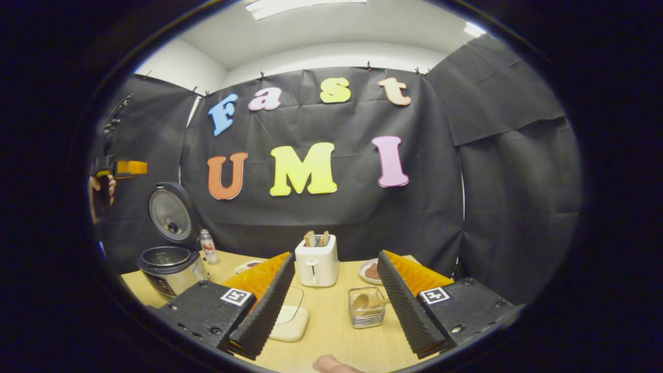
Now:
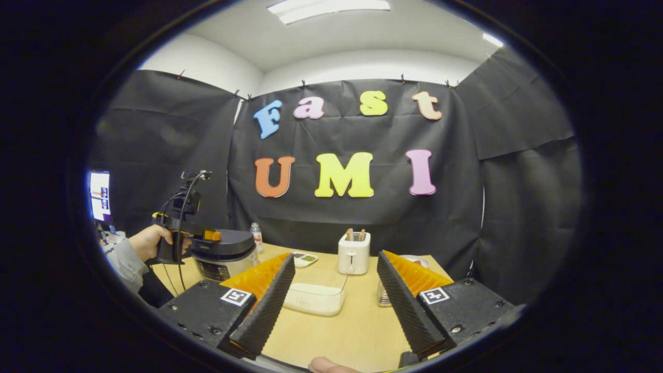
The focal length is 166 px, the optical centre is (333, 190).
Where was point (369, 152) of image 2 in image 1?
[330, 142]
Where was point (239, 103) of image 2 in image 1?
[196, 101]
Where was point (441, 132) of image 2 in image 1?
[411, 119]
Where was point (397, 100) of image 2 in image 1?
[362, 87]
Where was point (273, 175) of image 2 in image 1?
[226, 174]
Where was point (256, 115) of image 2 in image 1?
[210, 111]
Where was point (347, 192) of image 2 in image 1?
[306, 189]
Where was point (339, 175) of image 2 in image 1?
[296, 169]
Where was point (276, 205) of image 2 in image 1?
[230, 208]
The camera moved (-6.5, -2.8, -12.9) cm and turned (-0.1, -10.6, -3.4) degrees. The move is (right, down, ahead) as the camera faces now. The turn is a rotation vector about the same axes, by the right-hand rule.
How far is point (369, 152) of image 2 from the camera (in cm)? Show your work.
Match in image 1: (330, 142)
Lens distortion: too large to triangulate
Depth ≈ 100.2 cm
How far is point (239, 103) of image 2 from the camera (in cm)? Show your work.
Match in image 1: (196, 101)
Lens distortion: too large to triangulate
Depth ≈ 117.2 cm
